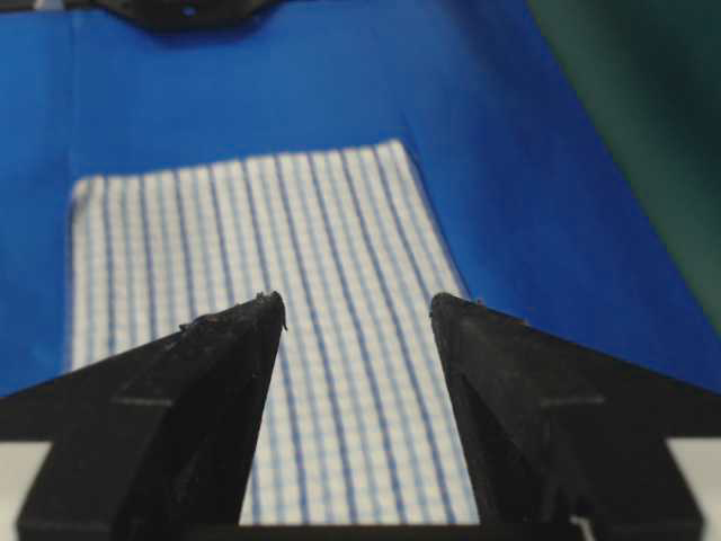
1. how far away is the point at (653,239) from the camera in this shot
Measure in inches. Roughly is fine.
22 in
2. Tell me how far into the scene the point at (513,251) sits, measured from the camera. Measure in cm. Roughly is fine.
55 cm
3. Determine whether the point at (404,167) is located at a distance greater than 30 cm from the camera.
Yep
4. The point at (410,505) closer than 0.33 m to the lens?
Nope
